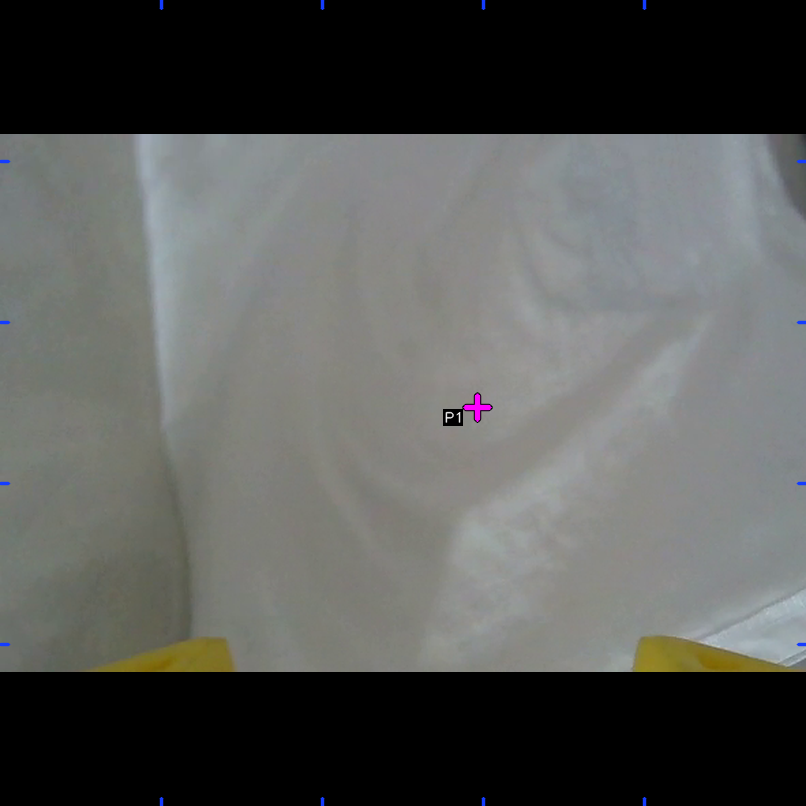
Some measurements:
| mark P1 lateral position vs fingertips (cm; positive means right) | 2 |
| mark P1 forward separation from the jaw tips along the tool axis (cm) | 14 |
